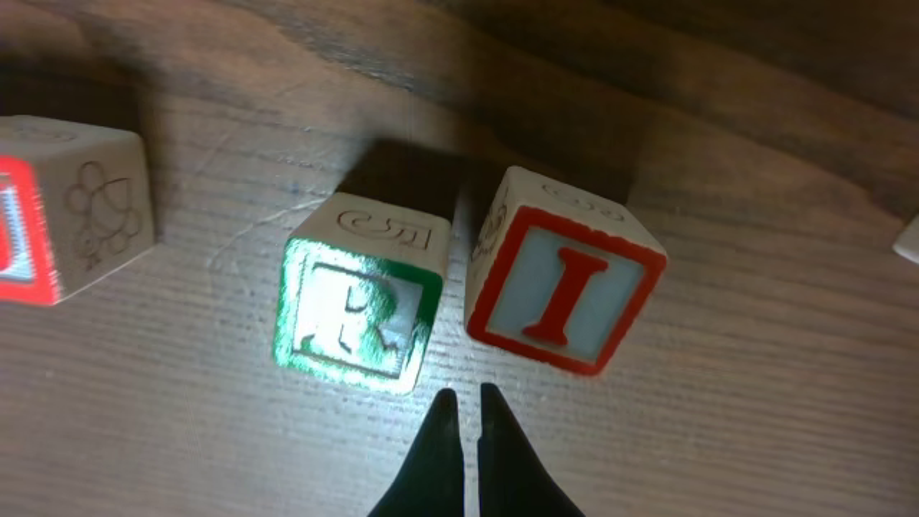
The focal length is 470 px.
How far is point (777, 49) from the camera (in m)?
0.095
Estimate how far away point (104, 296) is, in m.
0.126
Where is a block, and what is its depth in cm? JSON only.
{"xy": [75, 187], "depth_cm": 9.1}
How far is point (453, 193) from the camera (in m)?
0.110
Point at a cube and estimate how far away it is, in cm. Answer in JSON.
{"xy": [365, 252], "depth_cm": 8.4}
